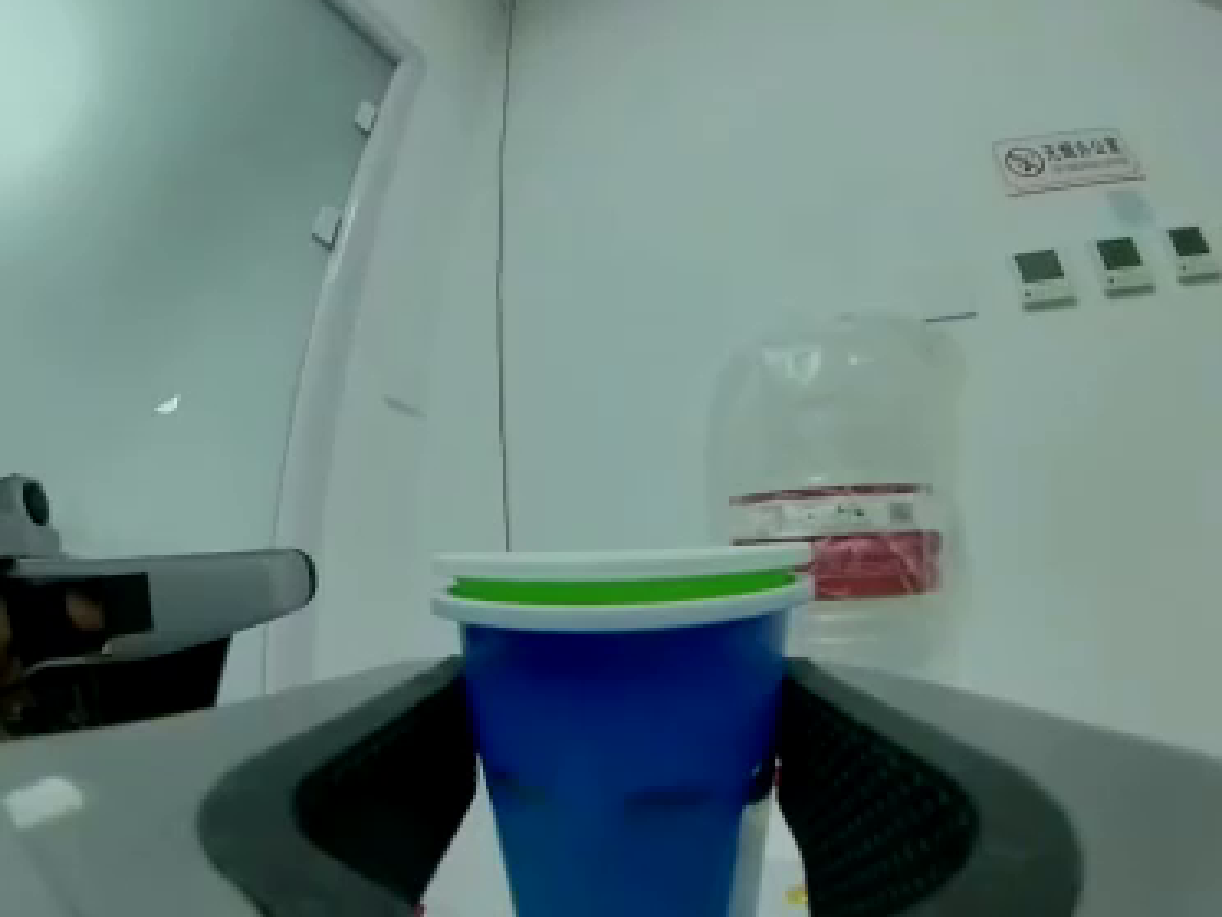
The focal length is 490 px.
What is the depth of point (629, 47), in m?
1.132
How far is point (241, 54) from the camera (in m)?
0.740
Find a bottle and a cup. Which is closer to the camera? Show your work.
Bottle: pixel (842, 461), depth ~ 43.5 cm
Cup: pixel (625, 793), depth ~ 7.3 cm
Compare the depths: 7.3 < 43.5
Answer: cup
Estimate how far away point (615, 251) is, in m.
0.940
